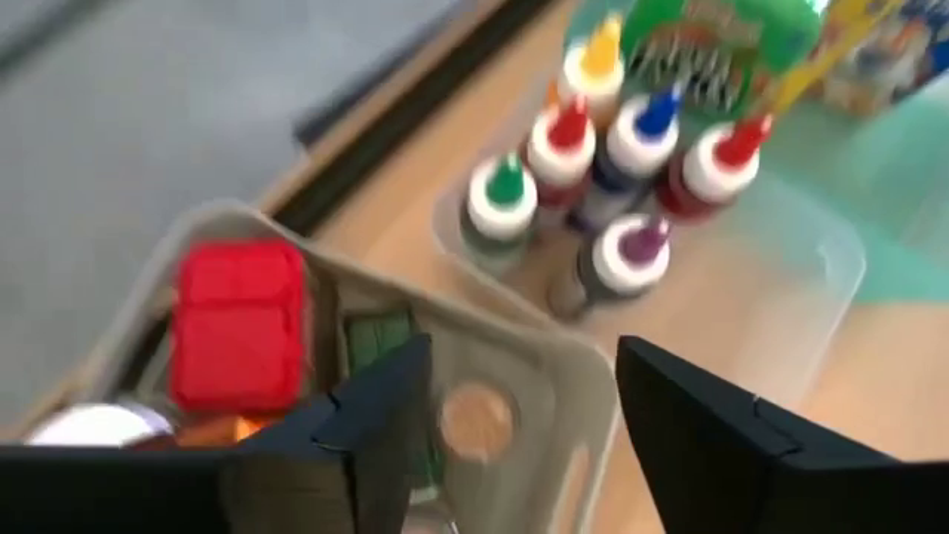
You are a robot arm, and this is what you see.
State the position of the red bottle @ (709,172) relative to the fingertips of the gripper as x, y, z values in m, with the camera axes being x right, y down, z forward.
(0.089, -0.061, 0.095)
